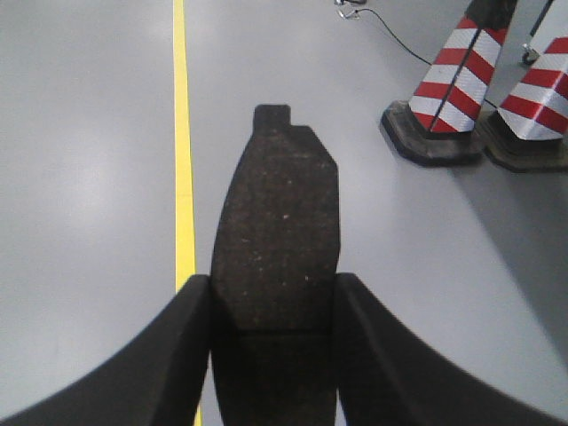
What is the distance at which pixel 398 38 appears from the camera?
7.648 feet

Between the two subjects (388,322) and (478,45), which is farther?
(478,45)

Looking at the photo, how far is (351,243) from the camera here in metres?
1.319

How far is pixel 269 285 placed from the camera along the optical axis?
12.9 cm

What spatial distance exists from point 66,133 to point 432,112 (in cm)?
130.7

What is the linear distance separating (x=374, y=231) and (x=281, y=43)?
119.3 cm

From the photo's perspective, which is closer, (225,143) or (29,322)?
(29,322)

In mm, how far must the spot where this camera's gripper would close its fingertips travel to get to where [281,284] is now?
10

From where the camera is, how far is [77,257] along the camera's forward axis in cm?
117.7

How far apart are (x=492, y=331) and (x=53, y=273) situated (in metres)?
1.171

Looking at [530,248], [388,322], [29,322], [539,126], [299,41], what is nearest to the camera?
[388,322]

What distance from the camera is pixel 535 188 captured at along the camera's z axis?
1667 millimetres

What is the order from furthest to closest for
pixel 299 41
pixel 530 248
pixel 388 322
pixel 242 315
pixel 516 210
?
pixel 299 41 → pixel 516 210 → pixel 530 248 → pixel 242 315 → pixel 388 322

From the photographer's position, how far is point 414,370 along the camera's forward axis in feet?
0.275

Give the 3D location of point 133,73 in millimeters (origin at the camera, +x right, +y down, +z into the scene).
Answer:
(-560, -493, 1783)

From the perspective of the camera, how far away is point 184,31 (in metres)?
2.074

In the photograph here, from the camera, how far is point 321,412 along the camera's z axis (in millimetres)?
141

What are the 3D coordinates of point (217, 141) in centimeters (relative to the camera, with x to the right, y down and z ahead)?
(-19.2, -18.9, 155.2)

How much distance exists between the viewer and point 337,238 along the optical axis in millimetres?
135

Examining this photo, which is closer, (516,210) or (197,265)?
(197,265)

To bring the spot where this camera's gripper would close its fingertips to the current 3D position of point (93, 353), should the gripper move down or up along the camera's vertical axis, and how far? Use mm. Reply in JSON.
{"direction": "down", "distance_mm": 337}

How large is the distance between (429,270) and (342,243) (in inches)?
10.46

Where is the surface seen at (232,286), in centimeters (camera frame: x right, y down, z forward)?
(-1.2, 2.7, 12.8)

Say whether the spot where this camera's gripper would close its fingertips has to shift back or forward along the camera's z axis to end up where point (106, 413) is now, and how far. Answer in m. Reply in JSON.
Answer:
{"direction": "back", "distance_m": 0.049}

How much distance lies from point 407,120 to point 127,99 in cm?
107.4

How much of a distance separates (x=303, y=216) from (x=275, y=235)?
0.037ft

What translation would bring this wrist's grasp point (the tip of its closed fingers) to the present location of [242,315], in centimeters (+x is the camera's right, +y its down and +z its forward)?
(-0.9, 0.5, 0.7)
